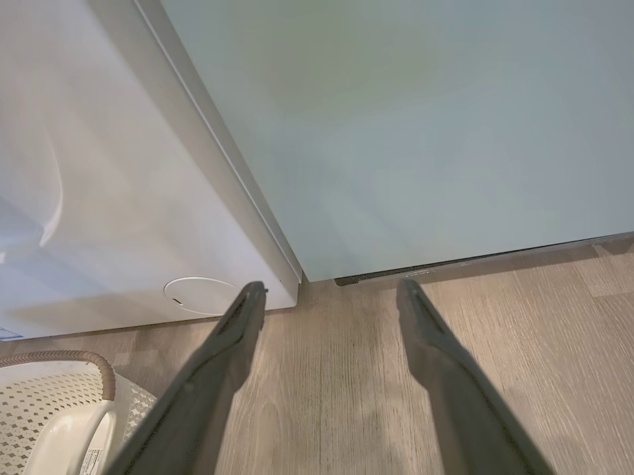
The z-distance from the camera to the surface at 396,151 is 26.3 cm.
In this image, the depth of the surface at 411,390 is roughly 38.6 cm.
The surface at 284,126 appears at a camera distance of 24.5 cm.
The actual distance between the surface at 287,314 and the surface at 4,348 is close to 59.6 cm.
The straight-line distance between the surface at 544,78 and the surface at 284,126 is 18.9 cm.
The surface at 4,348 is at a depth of 62.8 cm.
